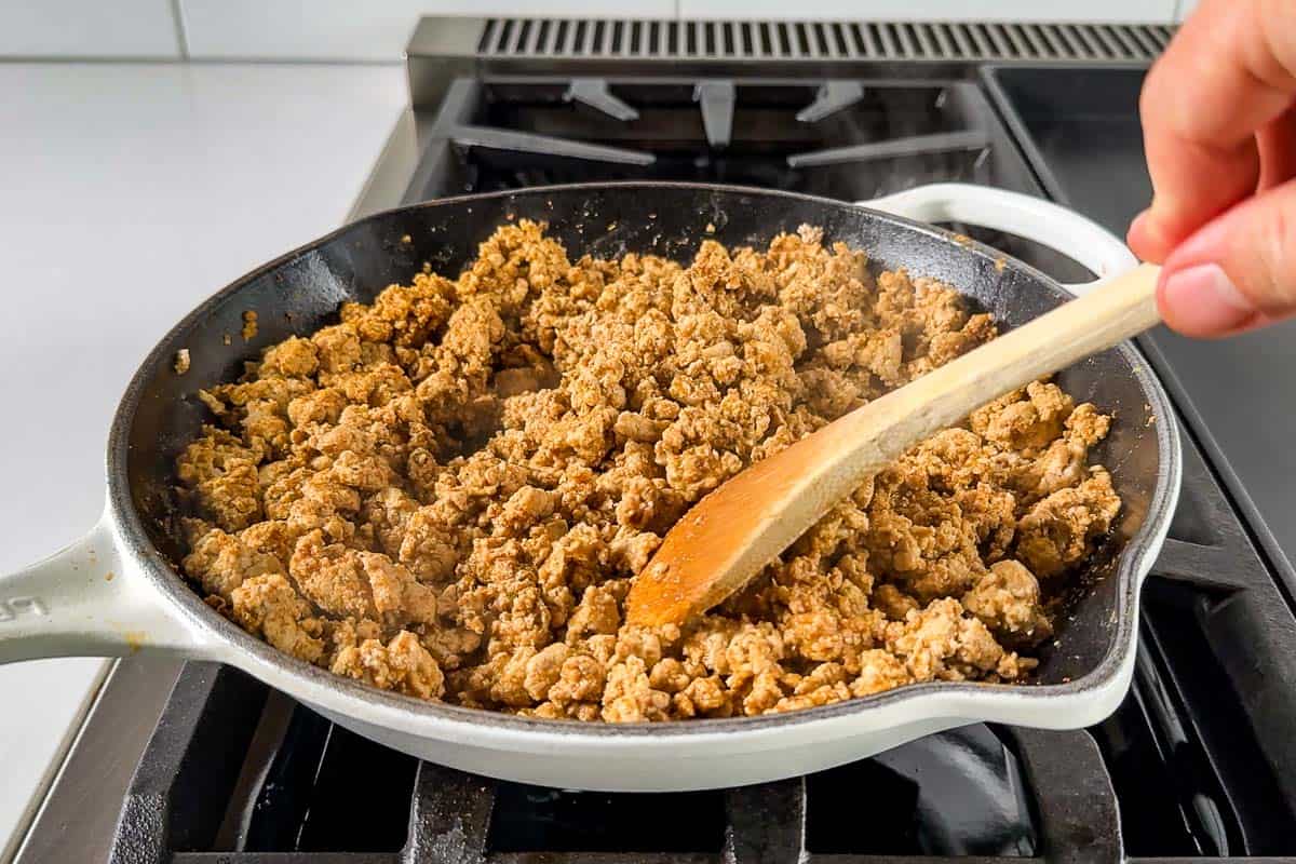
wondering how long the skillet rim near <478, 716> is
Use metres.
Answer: 0.254 m
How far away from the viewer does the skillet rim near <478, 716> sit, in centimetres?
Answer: 35.3 cm
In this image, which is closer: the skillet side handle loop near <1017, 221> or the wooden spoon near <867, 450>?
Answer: The wooden spoon
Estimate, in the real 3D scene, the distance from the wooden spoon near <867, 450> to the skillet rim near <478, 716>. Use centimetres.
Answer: 12.8 cm
